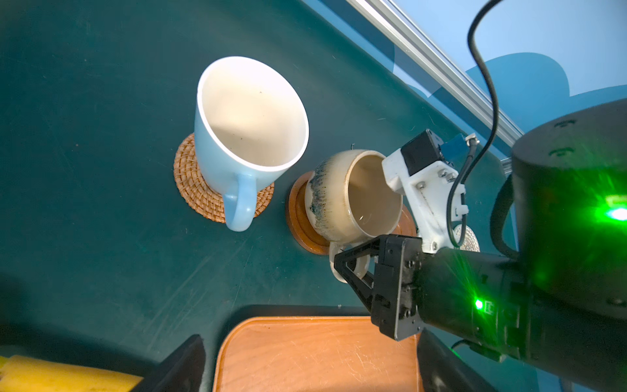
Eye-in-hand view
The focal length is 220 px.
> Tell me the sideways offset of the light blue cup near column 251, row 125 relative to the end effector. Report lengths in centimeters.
5.4 to the left
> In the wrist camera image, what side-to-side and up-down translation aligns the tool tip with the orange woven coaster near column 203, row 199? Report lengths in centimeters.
10.6 to the left, 0.1 up
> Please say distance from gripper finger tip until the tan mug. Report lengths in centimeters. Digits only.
12.1
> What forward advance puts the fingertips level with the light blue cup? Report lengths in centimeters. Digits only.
16.6
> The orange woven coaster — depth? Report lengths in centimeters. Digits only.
22.5
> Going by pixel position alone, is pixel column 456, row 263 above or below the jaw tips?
above
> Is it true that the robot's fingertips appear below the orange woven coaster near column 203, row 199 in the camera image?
yes
